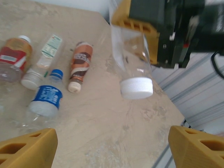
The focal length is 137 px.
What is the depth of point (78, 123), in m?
0.332
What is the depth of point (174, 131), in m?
0.083
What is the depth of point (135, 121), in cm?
43.4
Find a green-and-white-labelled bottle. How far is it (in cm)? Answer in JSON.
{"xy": [45, 57], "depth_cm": 32.8}
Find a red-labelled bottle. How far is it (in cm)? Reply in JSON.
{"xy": [14, 57], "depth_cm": 27.8}
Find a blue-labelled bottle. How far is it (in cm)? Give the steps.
Location: (45, 99)
Endpoints: (35, 96), (59, 103)
Size in pixels = sqrt((59 - 35)^2 + (103 - 96)^2) = 25 px
Real size: about 4.9 cm
Depth = focal length * real size / size in pixels = 137 * 4.9 / 25 = 26.9 cm
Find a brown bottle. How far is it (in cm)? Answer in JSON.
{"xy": [80, 65], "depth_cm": 38.0}
